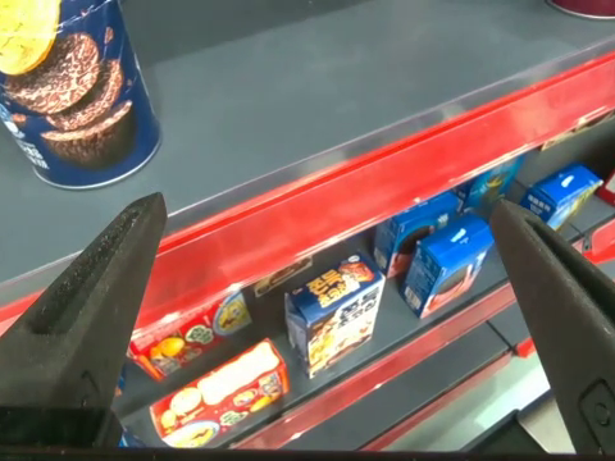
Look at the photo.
Input: Based on this photo, what's the distance between point x=22, y=348 and point x=110, y=68, in cm? Just the number.
Output: 13.9
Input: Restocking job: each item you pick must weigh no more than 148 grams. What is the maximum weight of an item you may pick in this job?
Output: Each item may weigh at most 148 grams.
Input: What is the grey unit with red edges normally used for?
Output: It is used for storing and displaying goods.
Input: Identify the one closer to the camera: point x=237, y=36 or point x=214, y=391.
Output: point x=237, y=36
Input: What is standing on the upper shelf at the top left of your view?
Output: A dark blue can
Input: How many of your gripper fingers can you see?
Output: Two
Input: Not the pixel distance, the real one: how far is the blue can at x=64, y=88 from the shelf at x=308, y=77, in cm? Just the number.
Output: 14.7
Input: How much depth separates the blue can at x=64, y=88 from the shelf at x=308, y=77, in cm? Just the number.
Output: 10.1
